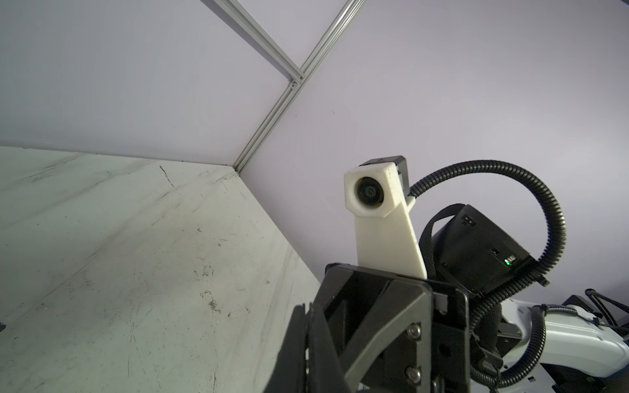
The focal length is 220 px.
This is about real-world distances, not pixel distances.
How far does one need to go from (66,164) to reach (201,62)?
12.63 inches

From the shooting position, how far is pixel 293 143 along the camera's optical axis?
2.609 ft

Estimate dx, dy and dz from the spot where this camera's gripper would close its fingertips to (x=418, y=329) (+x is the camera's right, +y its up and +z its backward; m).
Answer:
(0.060, -0.018, -0.025)

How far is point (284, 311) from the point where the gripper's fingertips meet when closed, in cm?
48.3

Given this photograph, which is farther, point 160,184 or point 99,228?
point 160,184

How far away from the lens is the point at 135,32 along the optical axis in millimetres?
388

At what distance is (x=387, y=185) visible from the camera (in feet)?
0.444

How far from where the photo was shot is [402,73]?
64.9 cm

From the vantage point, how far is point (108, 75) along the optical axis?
403 millimetres

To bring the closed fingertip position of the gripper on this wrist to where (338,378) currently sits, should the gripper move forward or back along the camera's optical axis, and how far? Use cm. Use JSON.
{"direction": "back", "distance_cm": 3.4}

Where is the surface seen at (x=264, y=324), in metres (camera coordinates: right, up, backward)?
(-0.093, -0.255, -0.462)

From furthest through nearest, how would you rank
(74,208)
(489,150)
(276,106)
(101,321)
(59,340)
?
1. (276,106)
2. (489,150)
3. (74,208)
4. (101,321)
5. (59,340)

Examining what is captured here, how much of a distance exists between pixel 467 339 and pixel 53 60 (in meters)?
0.601

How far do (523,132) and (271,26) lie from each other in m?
0.677

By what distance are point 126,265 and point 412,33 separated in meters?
0.846

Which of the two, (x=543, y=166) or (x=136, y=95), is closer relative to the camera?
(x=136, y=95)

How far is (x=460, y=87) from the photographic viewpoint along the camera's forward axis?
23.53 inches

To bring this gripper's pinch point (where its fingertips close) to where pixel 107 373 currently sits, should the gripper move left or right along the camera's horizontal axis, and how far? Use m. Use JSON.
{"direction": "left", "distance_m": 0.241}

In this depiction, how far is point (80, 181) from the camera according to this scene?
399 mm

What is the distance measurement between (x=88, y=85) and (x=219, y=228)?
0.352 meters

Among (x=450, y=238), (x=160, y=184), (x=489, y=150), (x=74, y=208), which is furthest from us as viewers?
(x=489, y=150)

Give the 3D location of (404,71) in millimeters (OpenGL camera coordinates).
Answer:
(278, 335, -646)

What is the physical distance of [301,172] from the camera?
31.09 inches

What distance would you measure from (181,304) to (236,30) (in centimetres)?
54.4

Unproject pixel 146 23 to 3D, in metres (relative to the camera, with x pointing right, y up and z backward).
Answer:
(-0.285, 0.281, -0.389)

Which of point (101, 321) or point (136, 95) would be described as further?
point (136, 95)

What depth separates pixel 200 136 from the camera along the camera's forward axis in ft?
2.143
